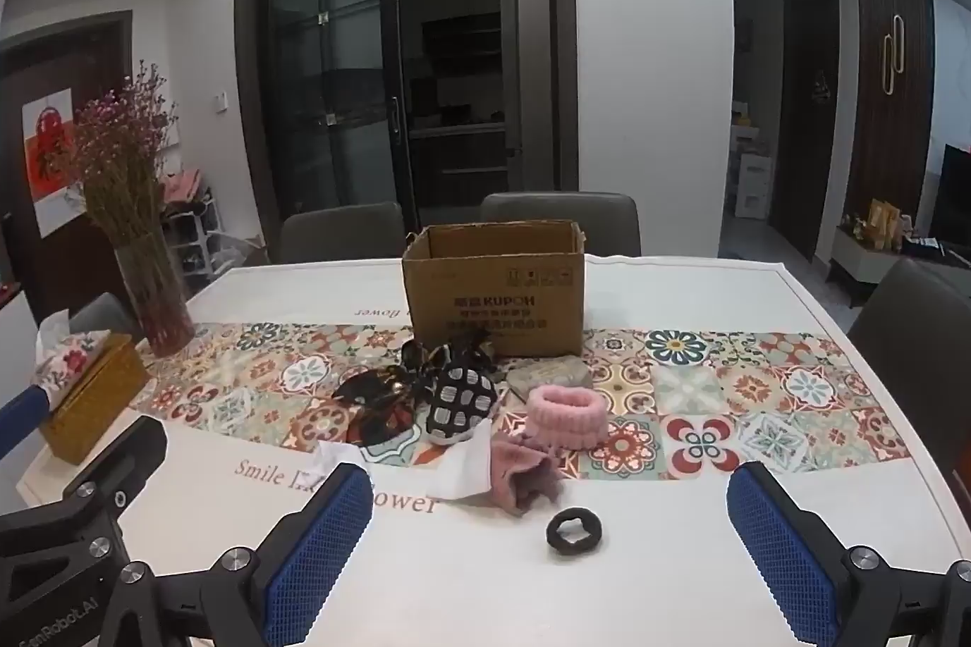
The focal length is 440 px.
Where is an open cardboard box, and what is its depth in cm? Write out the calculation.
Position in the image: (497, 293)
Edges: (405, 291), (584, 287)
Apparent size = √((584 − 405)² + (291 − 287)²) = 179 px
True size ≈ 23.0 cm
Depth = focal length × true size ÷ apparent size = 440 × 23.0 ÷ 179 = 56.5 cm
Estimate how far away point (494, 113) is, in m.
3.472
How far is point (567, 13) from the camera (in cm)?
125.5
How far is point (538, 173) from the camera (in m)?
1.805
